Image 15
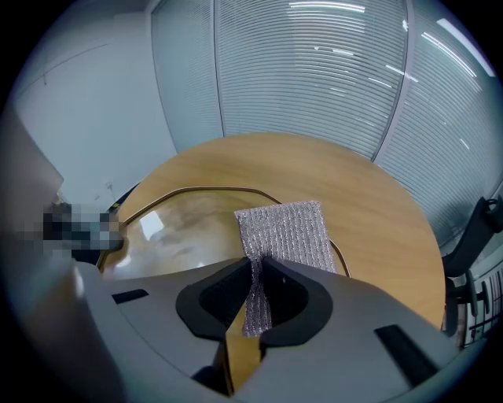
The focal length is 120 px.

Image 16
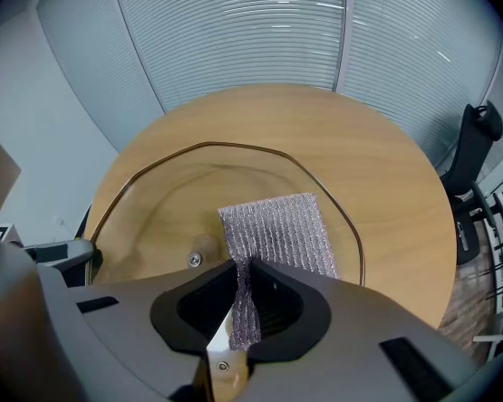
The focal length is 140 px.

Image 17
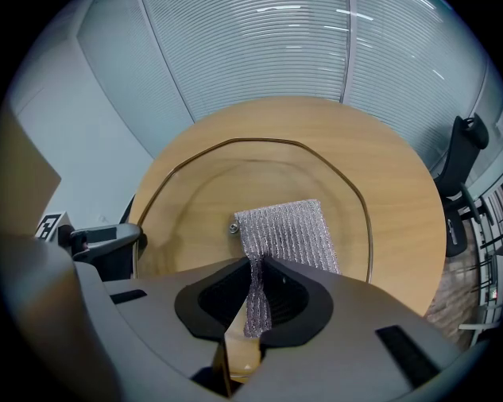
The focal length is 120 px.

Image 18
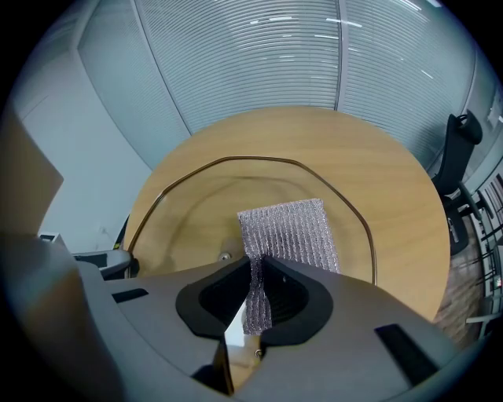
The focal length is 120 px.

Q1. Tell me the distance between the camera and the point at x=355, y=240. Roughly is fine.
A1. Around 14 centimeters

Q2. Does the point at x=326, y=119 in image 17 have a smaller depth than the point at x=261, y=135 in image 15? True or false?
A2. True

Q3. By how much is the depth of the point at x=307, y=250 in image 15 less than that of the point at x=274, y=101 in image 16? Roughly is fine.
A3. 30 centimeters

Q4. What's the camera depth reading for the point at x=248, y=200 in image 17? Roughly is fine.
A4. Around 21 centimeters

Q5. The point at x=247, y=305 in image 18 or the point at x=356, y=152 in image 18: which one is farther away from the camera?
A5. The point at x=356, y=152 in image 18

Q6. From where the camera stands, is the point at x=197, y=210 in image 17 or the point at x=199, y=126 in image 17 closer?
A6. The point at x=197, y=210 in image 17

